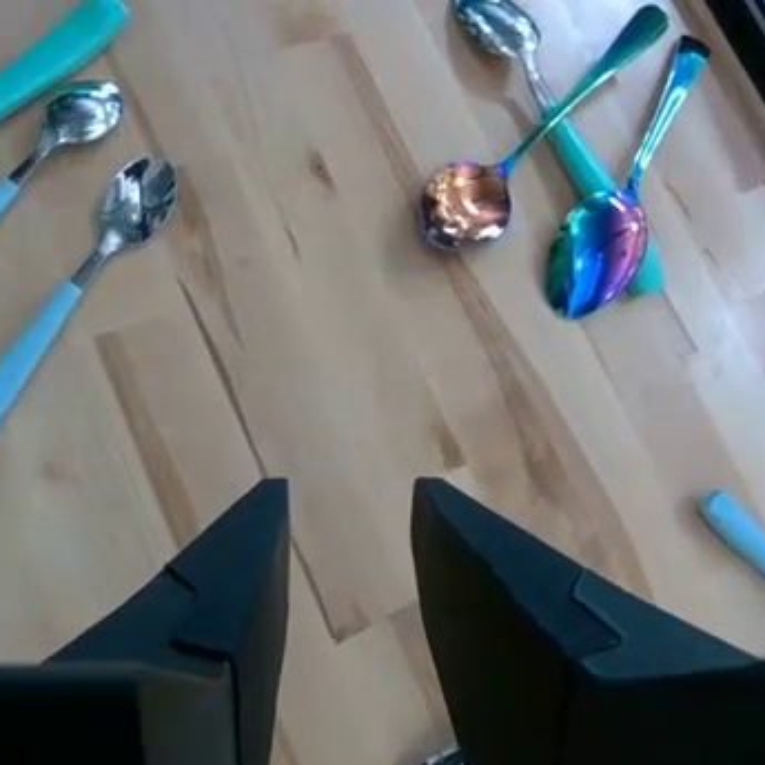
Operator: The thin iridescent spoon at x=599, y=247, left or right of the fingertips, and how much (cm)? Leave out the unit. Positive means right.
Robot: +13.4
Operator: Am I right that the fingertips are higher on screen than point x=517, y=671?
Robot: yes
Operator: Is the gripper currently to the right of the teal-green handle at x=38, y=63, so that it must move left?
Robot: yes
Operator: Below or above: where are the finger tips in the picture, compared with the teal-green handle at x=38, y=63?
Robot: below
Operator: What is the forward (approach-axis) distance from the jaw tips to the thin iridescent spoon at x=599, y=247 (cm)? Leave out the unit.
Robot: 25.9
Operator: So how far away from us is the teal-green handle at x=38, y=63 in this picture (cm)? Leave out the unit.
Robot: 31.7
